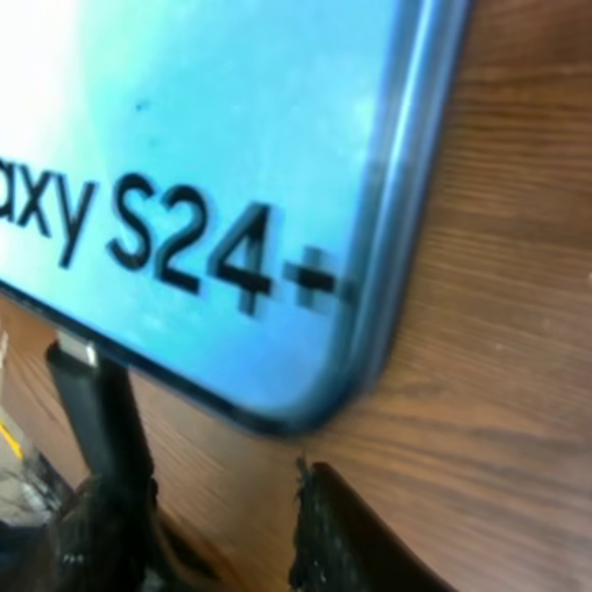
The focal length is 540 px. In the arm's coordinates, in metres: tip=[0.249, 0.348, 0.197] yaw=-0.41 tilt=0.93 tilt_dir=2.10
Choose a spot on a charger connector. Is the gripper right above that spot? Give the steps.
Charger connector: pixel (84, 370)
Going straight down, the gripper lands at: (574, 393)
Error right in the picture ≈ 0.008 m, after correcting for the viewing angle (in raw pixels, the point is left of the landing spot)
Error up in the picture ≈ 0.023 m
Picture right, in the arm's axes = (cos(yaw), sin(yaw)) = (cos(-0.41), sin(-0.41)) = (0.917, -0.399)
Picture up, in the arm's axes = (-sin(yaw), cos(yaw)) = (0.399, 0.917)
Move = error right × picture right + error up × picture up = 0.008 × (0.917, -0.399) + 0.023 × (0.399, 0.917) = (0.017, 0.018) m
Goal = tip + move = (0.249, 0.348) + (0.017, 0.018) = (0.266, 0.366) m
Distance to move = √(0.017² + 0.018²) = 0.025 m
Lined up (within 0.02 m)? 0.025 ≥ 0.02, so no
